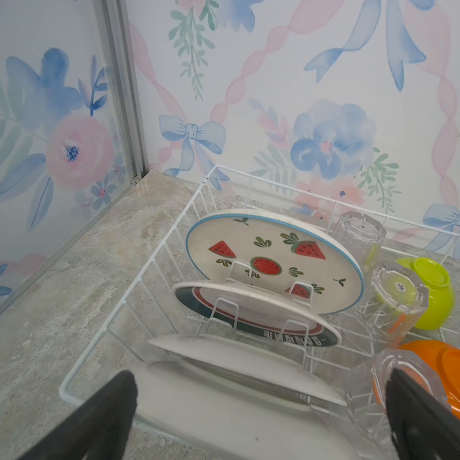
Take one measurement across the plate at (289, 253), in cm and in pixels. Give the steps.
Actual size ≈ 16.1 cm
Edge pixels: (190, 229), (363, 284)
Size in the image = √((363 − 190)² + (284 − 229)²) = 182 px
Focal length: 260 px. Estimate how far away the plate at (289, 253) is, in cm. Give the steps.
Distance from the camera = focal length × actual size ÷ size in the image = 260 × 16.1 ÷ 182 = 23.0 cm
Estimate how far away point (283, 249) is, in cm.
22.5
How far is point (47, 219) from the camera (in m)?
0.414
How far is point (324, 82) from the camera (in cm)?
42.5
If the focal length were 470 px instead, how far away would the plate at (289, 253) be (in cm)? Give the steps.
Distance from the camera = focal length × actual size ÷ size in the image = 470 × 16.1 ÷ 182 = 41.6 cm
